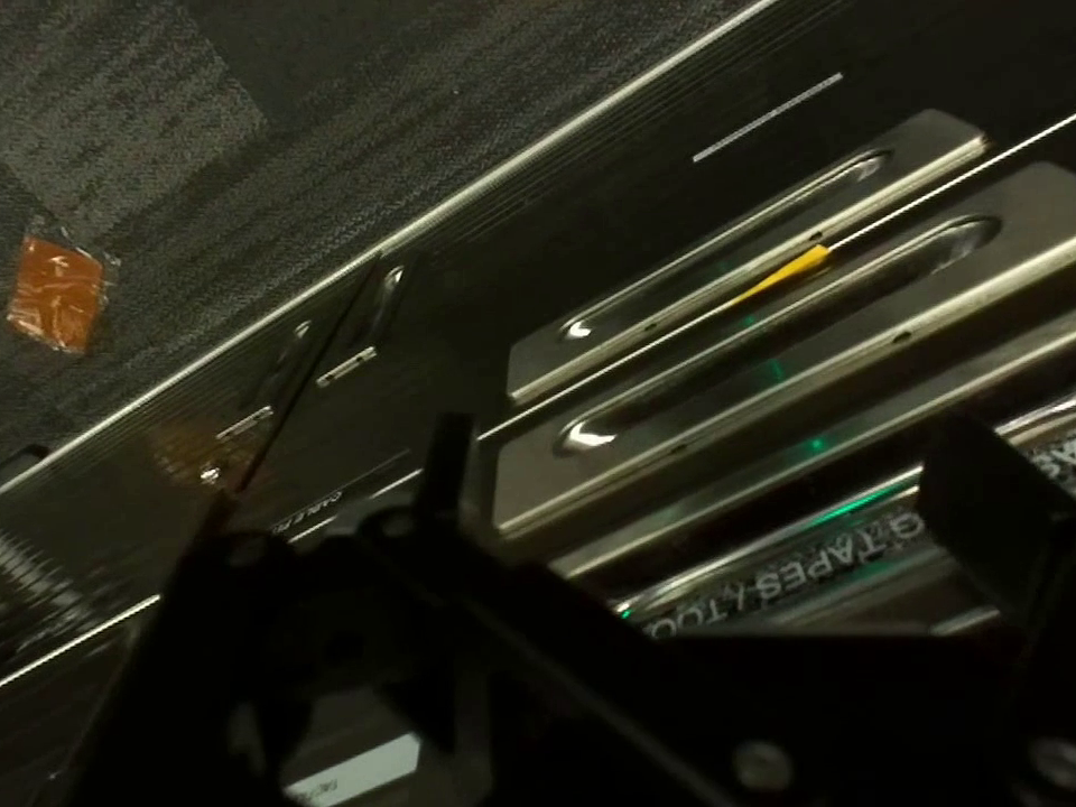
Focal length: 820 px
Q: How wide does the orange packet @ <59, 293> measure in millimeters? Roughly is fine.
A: 113
